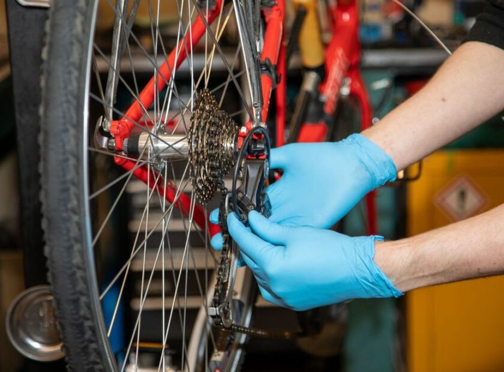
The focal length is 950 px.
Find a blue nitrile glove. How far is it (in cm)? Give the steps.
Pixel: (325, 180)
Endpoints: (212, 243), (388, 155)
Span in pixels = √((388 - 212)² + (243 - 155)²) = 197 px
Physical span ≈ 21.0 cm
Depth = focal length · physical span / span in pixels = 950 · 21.0 / 197 = 101.3 cm
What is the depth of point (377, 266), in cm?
88.9
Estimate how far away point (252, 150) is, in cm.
93.1
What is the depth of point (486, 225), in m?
0.88
